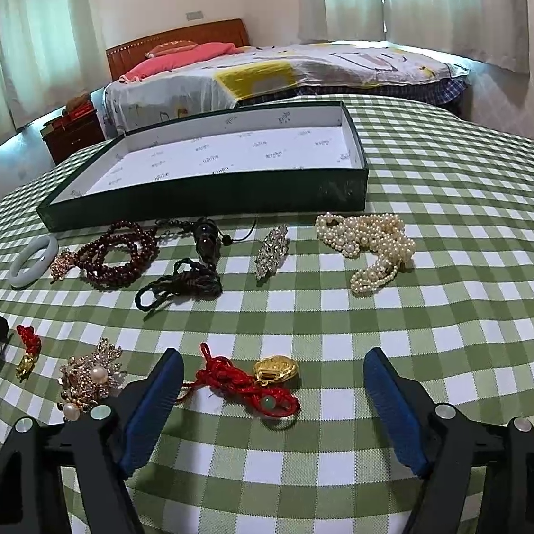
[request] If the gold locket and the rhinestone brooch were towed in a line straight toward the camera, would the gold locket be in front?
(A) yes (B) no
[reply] A
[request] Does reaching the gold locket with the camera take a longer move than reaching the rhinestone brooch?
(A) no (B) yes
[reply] A
